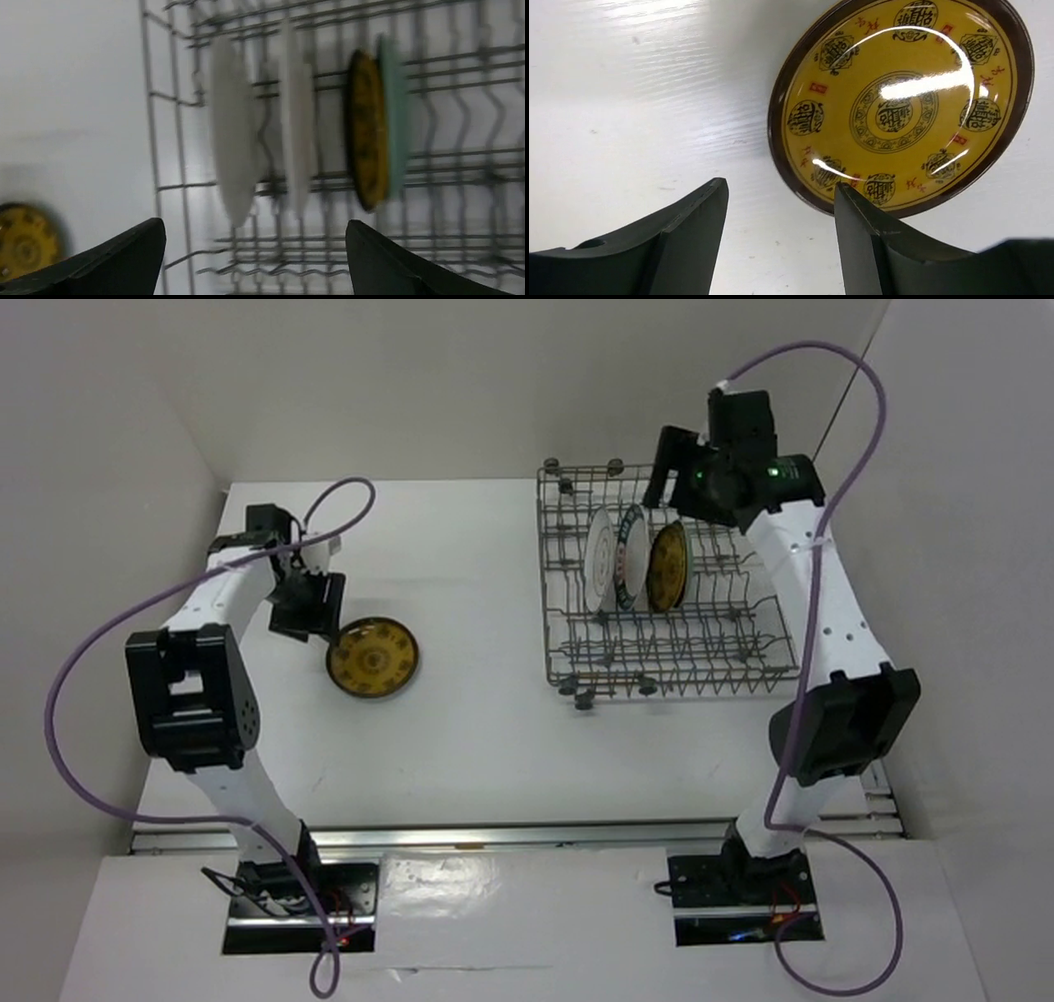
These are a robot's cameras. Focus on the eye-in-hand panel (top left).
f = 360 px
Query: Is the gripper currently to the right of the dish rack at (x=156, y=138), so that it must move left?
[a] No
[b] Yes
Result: b
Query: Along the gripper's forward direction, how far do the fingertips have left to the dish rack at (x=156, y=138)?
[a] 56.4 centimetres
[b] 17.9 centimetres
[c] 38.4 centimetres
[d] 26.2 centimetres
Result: d
